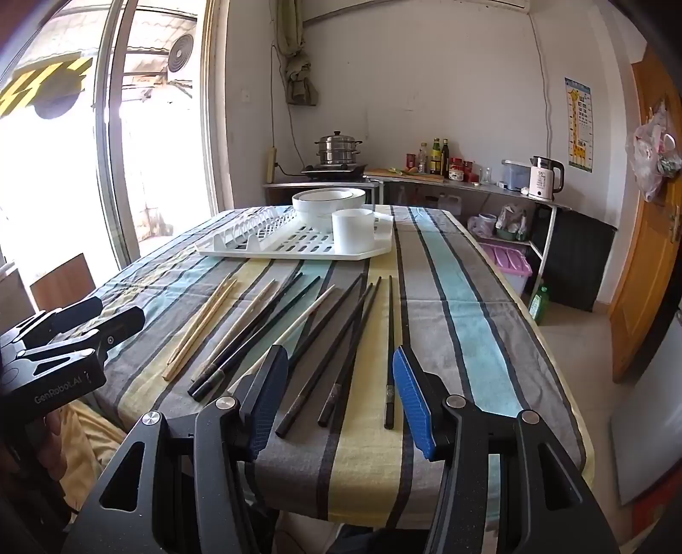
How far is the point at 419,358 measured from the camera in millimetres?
226

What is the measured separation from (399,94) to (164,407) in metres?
1.93

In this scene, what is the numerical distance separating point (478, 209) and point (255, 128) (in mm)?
1519

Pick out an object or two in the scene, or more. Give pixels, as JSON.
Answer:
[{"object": "lone black stick", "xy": [389, 349]}]

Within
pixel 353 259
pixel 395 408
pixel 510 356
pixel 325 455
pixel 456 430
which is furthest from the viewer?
pixel 353 259

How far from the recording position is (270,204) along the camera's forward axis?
1.63 m

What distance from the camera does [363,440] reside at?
157 millimetres

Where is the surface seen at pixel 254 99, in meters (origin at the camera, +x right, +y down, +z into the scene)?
(-0.507, -1.117, 1.224)

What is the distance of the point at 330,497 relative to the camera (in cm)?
12.3

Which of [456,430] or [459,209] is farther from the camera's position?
[459,209]

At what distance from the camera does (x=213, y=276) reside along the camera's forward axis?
38.2 centimetres

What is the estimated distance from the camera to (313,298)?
32.1 cm

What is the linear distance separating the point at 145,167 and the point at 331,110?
236.4 centimetres

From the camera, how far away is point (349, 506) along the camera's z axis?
0.12 meters

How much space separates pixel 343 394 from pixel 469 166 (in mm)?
1720

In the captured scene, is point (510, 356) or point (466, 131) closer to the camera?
point (510, 356)

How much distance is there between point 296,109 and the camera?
1.64 meters

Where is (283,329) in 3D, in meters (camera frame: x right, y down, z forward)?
(-0.058, 0.045, 0.267)
